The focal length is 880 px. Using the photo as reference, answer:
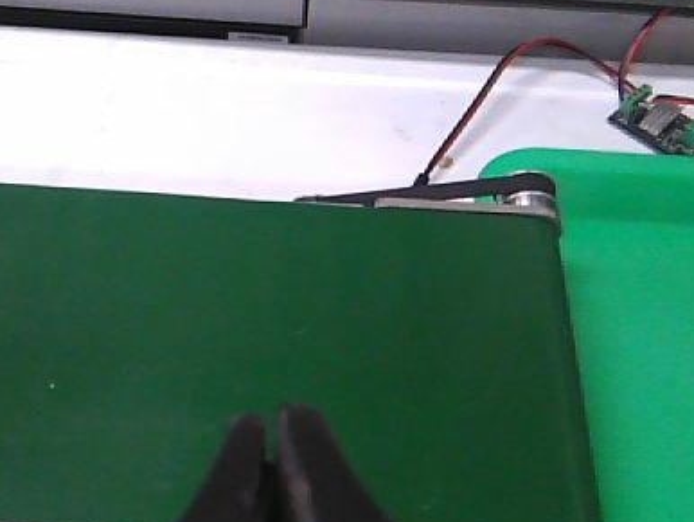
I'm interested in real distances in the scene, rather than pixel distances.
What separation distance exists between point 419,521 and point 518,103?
295mm

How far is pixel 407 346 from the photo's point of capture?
341mm

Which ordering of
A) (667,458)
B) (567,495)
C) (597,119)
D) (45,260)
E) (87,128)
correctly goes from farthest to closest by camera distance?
(597,119), (87,128), (667,458), (45,260), (567,495)

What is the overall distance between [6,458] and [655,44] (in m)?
0.435

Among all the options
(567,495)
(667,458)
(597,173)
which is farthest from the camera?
(597,173)

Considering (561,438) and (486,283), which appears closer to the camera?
(561,438)

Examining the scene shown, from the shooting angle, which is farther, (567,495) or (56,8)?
(56,8)

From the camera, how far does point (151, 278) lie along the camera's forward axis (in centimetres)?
34.8

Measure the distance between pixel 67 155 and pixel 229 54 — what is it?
0.398ft

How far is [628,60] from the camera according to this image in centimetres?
53.2

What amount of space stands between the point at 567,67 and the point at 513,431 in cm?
29.3

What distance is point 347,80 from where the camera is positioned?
524 mm

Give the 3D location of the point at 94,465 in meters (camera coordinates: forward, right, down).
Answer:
(0.301, -0.087, 0.070)

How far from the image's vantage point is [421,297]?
0.354m

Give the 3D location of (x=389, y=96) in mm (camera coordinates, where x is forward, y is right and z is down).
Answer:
(520, 25, -96)

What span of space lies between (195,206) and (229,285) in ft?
0.140

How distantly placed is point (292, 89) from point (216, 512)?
17.66 inches

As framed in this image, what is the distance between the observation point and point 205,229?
365 millimetres

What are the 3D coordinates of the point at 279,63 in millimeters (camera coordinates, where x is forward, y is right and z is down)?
(528, -40, -118)

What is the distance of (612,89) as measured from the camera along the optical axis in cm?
53.6

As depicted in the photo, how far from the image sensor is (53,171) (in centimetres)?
46.1

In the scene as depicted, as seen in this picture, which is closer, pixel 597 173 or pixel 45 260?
pixel 45 260

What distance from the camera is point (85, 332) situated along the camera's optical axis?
331 mm
